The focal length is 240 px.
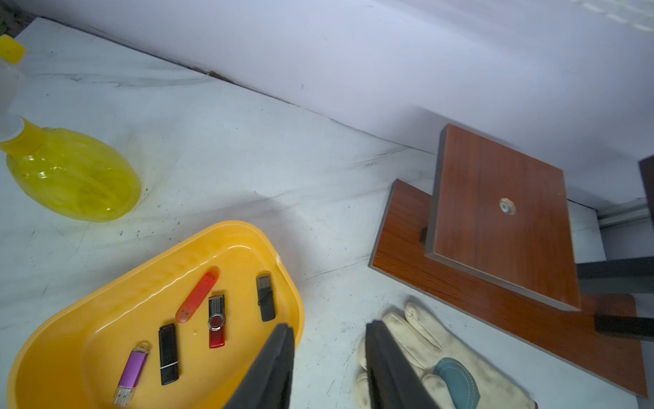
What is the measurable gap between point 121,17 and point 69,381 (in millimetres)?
476

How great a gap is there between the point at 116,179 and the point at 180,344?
0.210 m

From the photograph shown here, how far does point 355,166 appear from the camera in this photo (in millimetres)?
423

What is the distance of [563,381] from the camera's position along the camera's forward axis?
1.204ft

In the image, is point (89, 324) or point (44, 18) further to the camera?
point (44, 18)

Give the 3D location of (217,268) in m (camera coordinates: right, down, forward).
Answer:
(-0.148, 0.080, 0.326)

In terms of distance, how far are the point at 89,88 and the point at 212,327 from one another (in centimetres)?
40.4

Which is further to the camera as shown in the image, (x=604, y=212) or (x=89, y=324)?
(x=604, y=212)

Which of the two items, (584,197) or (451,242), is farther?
(584,197)

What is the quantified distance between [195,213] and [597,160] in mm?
634

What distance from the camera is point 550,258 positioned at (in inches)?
9.34

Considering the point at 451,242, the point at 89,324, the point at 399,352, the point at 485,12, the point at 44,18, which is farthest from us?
the point at 44,18

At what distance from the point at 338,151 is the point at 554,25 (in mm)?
297

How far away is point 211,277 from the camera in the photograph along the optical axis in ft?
1.039

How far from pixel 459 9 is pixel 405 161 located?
229 mm

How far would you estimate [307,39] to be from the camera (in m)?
0.331

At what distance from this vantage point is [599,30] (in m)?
0.238

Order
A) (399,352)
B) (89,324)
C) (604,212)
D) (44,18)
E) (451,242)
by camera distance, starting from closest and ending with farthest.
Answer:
(399,352), (451,242), (89,324), (44,18), (604,212)

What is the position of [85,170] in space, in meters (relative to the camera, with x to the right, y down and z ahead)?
(-0.272, -0.036, 0.269)

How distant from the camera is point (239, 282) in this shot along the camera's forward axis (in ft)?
1.068

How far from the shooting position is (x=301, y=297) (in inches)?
13.31

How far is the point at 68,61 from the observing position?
0.387 m

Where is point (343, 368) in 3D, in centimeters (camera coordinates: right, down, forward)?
(2.1, 20.0, 31.8)
